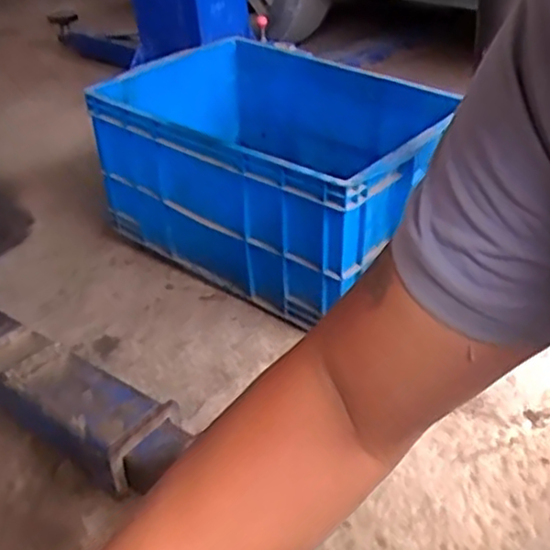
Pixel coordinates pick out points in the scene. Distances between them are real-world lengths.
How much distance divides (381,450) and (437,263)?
0.413ft

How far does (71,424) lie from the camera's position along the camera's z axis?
34.26 inches

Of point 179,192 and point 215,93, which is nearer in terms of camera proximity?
point 179,192

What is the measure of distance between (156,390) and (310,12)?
1.659 metres

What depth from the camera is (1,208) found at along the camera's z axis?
1.394m

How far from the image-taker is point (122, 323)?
1157 mm

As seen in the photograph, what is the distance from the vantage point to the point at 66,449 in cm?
94.7

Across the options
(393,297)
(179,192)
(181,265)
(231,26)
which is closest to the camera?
(393,297)

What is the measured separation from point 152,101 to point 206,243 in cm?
35.6

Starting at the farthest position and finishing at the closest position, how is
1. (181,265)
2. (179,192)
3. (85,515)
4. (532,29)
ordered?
(181,265) > (179,192) > (85,515) > (532,29)

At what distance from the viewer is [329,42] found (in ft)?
7.410

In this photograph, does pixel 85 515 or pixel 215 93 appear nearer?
pixel 85 515

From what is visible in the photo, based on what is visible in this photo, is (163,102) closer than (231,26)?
Yes

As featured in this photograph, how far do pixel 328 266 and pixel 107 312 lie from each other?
1.346 ft

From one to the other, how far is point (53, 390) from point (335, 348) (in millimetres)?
643

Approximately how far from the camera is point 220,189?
3.588 feet

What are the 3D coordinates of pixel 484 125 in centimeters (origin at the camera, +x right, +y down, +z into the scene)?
(8.9, -6.4, 28.5)

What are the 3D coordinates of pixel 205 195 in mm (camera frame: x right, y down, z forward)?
(-113, -131, 1124)

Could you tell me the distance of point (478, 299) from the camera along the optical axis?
12.18 inches

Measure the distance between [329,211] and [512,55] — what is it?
2.324 ft

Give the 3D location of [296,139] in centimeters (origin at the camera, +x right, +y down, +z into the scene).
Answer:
(4.5, -28.1, 140.6)

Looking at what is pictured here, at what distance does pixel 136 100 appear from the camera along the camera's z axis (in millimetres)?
1310

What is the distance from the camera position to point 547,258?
0.283 metres
